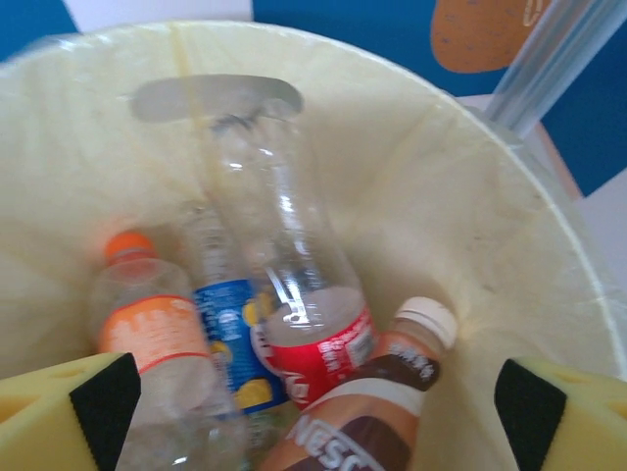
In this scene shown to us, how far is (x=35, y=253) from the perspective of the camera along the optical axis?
199 millimetres

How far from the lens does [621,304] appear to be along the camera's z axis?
0.409 ft

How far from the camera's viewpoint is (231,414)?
18.6 centimetres

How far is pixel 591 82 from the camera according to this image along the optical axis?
33.3cm

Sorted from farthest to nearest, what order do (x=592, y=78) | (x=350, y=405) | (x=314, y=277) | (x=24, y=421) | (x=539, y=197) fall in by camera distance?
1. (x=592, y=78)
2. (x=314, y=277)
3. (x=350, y=405)
4. (x=539, y=197)
5. (x=24, y=421)

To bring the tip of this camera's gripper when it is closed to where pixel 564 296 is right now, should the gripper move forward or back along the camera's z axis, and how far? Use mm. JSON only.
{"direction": "forward", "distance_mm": 43}

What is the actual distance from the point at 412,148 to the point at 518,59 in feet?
0.848

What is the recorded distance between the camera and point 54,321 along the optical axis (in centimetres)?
22.4

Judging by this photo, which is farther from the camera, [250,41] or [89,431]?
[250,41]

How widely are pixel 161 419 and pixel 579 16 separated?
16.21 inches

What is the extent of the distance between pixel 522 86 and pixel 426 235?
26.4cm

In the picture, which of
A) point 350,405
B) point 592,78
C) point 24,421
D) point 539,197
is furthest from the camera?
point 592,78

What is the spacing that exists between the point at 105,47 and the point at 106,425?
0.156 meters

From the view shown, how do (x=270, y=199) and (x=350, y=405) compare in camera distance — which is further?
(x=270, y=199)

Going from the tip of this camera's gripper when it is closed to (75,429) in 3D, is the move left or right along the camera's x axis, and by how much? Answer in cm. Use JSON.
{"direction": "left", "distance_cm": 4.6}

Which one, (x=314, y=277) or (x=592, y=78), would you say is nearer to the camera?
(x=314, y=277)

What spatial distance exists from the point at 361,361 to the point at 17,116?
19.5 cm

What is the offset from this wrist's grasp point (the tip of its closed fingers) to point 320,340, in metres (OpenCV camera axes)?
(0.003, 0.020, 0.103)

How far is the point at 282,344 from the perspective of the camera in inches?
8.00

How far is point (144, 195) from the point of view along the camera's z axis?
0.243m

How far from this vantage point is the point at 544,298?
0.146 m

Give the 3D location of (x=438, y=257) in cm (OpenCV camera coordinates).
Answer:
(7.0, 1.2, 21.1)

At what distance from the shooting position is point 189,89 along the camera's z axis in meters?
0.203

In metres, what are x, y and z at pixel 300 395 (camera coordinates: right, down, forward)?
(-0.006, 0.085, 0.205)

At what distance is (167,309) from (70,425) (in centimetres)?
13.3

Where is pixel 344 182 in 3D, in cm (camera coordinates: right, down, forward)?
(2.0, -3.3, 24.1)

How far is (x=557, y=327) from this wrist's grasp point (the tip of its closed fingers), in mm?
99
